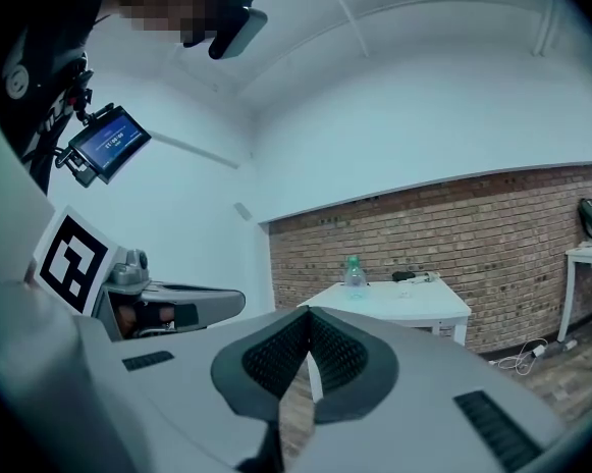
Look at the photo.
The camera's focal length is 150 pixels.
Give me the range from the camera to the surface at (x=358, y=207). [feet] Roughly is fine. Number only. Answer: 4
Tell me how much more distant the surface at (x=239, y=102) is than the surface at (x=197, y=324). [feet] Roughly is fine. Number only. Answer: 5
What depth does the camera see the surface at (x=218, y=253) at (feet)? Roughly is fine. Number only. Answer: 5
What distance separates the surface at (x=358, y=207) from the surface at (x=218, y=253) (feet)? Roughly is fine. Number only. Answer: 5
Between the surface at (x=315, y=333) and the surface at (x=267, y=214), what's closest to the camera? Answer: surface at (x=315, y=333)
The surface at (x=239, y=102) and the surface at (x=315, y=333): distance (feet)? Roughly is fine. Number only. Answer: 9
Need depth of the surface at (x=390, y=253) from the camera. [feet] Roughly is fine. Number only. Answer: 3
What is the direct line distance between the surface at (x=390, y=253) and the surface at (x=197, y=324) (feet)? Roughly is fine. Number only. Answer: 4
